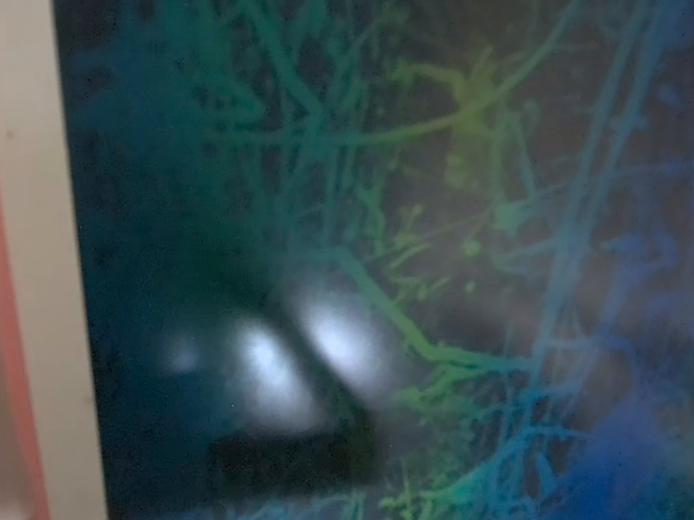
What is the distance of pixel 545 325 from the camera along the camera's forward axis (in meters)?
0.126

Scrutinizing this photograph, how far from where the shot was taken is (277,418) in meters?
0.099

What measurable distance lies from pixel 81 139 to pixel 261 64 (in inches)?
1.03

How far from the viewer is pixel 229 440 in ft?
0.314

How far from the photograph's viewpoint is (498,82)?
0.101 metres

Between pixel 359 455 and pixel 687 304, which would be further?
pixel 687 304

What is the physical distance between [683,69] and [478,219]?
0.048m

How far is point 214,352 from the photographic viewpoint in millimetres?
89

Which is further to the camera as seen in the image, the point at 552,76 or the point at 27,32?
the point at 552,76

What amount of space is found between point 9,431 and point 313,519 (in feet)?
0.195

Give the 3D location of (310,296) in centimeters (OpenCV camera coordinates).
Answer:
(-0.7, 0.6, 9.5)

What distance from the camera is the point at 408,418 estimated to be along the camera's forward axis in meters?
0.115

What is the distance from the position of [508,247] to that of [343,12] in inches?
2.05

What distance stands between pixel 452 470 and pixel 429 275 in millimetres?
45

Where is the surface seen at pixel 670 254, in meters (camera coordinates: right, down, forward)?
(0.068, 0.000, 0.138)

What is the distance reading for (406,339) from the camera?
108 mm

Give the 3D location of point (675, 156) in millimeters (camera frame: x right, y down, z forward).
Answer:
(63, -18, 128)

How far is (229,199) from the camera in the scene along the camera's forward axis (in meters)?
0.084

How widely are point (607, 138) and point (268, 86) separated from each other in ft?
0.223

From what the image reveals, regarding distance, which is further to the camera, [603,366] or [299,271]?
[603,366]

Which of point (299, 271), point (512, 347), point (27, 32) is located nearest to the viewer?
point (27, 32)

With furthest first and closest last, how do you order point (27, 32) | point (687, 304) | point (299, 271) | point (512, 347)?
1. point (687, 304)
2. point (512, 347)
3. point (299, 271)
4. point (27, 32)

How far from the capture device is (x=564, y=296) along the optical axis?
12.6 centimetres
